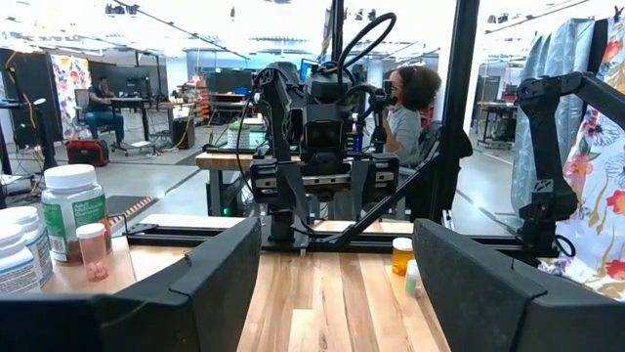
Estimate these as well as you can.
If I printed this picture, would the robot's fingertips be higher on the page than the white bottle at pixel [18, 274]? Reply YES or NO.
YES
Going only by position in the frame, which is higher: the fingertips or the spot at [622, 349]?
the fingertips
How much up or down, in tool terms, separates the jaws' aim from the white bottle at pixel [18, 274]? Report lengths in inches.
down by 5.3 inches
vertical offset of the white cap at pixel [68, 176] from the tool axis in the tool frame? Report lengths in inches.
down by 2.7 inches
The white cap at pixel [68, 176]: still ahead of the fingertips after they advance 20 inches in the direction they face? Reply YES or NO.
NO
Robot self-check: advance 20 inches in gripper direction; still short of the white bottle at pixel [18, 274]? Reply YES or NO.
NO
